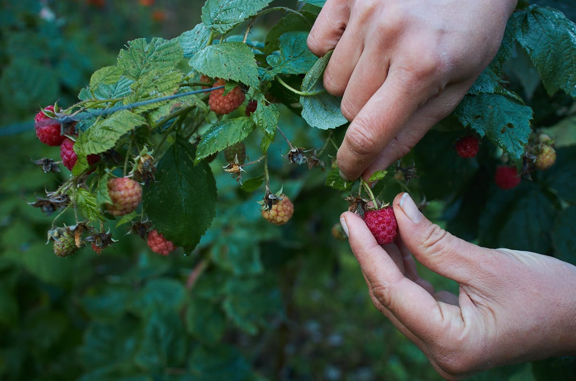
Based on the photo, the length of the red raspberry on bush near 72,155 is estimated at 2.1 cm.
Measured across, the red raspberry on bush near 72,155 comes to 1.5 cm.
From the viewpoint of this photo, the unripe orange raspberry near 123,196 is 27.5 cm away.
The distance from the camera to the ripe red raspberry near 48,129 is 29.1 cm.
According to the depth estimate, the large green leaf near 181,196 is 32.7 cm from the camera.
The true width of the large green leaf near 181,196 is 4.3 cm.
